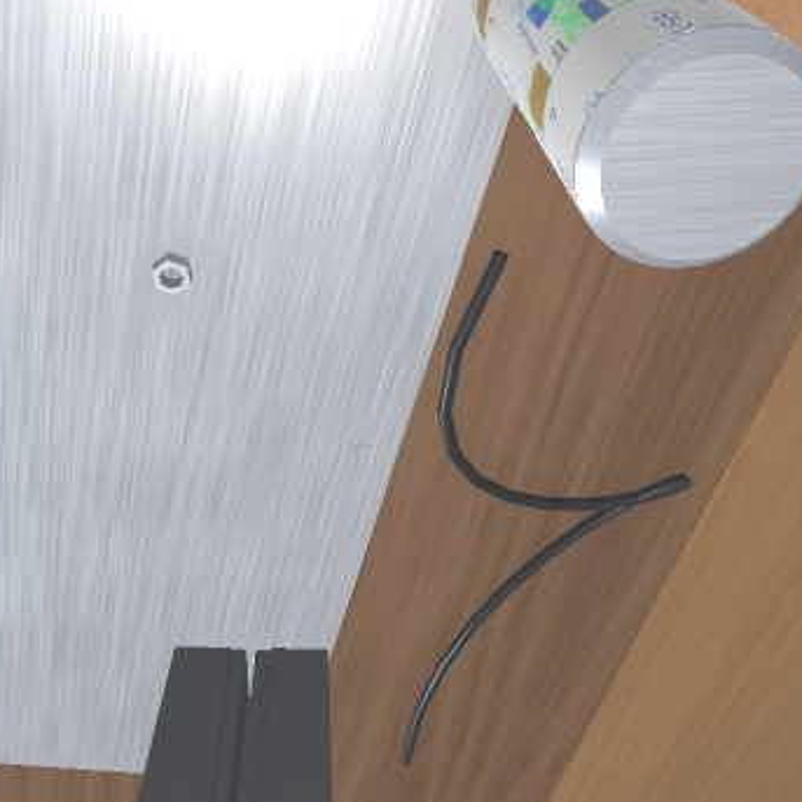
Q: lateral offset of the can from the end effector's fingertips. 6.9 cm to the right
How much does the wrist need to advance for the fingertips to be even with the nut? 22.8 cm
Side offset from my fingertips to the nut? 5.8 cm to the left
